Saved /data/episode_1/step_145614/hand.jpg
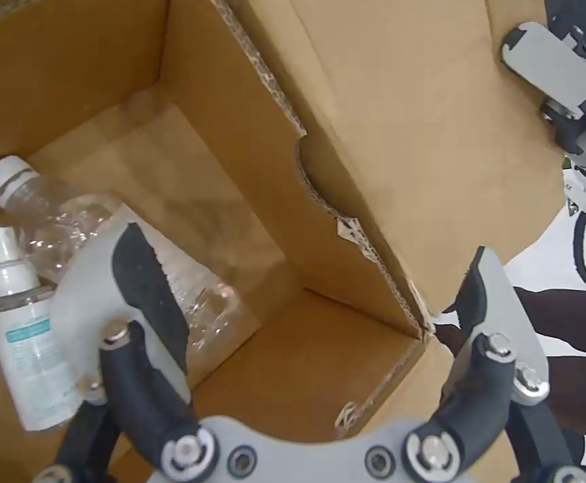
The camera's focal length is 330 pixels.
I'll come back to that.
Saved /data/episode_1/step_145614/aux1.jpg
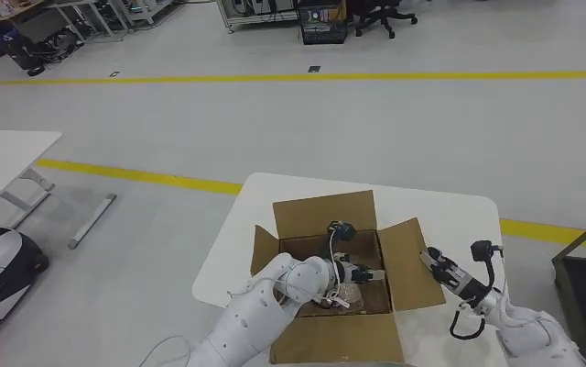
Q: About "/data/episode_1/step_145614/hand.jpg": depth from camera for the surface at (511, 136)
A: Close to 7 inches.
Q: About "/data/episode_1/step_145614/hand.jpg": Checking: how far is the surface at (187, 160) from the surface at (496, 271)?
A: Approximately 9 inches.
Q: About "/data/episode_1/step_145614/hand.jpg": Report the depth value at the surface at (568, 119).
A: That's 6 inches.
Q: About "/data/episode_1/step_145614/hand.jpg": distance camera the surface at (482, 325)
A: The camera is 3 inches from the surface at (482, 325).
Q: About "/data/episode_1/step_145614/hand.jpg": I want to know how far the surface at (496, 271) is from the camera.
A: 4 inches or so.
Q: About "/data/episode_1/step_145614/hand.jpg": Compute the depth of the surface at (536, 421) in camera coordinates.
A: Around 3 inches.
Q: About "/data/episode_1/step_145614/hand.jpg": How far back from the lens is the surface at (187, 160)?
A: 10 inches or so.
